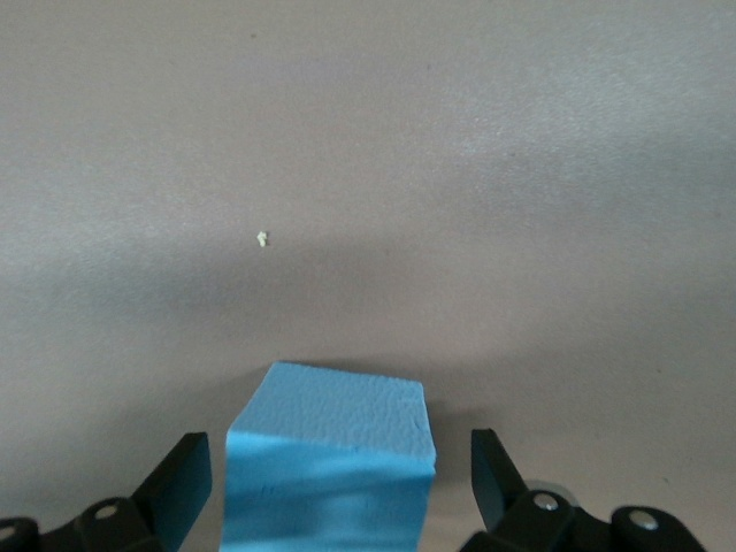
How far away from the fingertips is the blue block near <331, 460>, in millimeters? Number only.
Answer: 45
